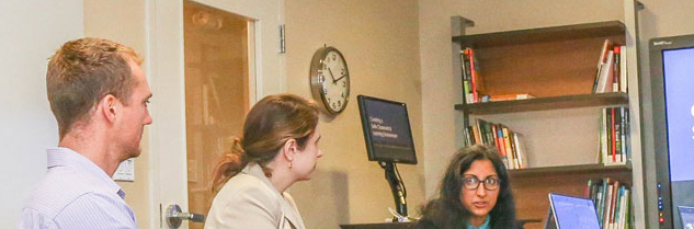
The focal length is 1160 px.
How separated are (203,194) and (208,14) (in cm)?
73

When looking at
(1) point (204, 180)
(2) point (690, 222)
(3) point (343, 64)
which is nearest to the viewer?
(2) point (690, 222)

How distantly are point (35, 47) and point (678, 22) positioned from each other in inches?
148

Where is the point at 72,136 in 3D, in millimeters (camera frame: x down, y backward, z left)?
(45, -2400, 565)

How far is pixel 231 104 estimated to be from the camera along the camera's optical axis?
15.7 feet

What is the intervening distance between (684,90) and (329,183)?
1.92 meters

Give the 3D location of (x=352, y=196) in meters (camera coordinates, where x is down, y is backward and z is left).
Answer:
(0.41, -5.73, -0.03)

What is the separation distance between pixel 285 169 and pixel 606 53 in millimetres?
2888

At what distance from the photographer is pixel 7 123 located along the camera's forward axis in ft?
11.1

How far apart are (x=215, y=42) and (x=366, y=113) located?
0.95 metres

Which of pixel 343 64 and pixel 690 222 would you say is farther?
pixel 343 64

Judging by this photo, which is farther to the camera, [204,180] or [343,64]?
[343,64]

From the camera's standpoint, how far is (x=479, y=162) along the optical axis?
4.23 metres

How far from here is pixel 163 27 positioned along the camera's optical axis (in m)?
4.37

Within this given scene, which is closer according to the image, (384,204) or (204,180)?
(204,180)

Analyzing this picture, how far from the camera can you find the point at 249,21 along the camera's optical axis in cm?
495

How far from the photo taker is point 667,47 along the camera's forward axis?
597 centimetres

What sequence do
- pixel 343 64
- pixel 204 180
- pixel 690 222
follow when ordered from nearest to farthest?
pixel 690 222 → pixel 204 180 → pixel 343 64

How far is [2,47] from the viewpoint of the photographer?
338 cm

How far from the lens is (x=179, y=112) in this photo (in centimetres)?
441

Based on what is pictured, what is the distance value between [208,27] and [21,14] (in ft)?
4.30

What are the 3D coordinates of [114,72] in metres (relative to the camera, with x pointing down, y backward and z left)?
(-0.09, -2.40, 0.48)

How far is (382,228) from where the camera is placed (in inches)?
207
